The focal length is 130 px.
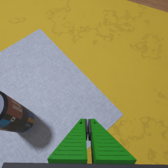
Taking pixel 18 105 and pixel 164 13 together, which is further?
pixel 164 13

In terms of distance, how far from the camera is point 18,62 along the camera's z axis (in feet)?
1.163

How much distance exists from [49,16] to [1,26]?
156mm

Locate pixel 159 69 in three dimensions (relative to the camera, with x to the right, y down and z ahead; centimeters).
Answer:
(19.9, -3.8, 36.9)

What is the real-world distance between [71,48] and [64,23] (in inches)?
3.96

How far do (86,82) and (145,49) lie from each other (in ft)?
0.643

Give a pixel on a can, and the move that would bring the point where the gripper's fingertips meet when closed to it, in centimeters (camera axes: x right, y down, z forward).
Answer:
(0, 112), offset (-11.4, -0.4, 2.6)

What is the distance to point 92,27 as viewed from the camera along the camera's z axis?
419 millimetres

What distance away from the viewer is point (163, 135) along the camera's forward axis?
30.4cm

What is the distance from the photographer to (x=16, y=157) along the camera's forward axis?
26.7 cm

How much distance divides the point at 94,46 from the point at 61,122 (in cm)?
23.0

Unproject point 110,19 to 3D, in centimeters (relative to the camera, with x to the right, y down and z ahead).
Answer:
(8.2, -20.7, 43.5)

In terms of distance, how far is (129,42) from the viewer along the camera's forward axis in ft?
1.314

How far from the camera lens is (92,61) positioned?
37.0cm

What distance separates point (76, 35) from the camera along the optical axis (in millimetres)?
403

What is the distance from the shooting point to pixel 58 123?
0.980 feet
